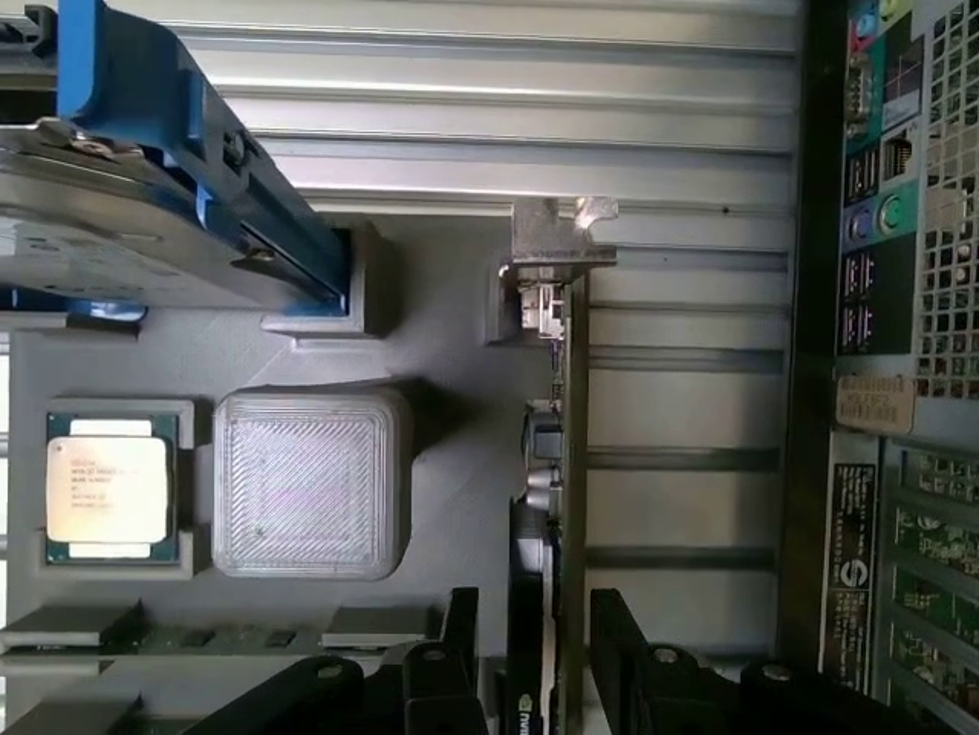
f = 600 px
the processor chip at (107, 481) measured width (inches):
1.6
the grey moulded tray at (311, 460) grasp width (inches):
1.1
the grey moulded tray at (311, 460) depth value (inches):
3.4
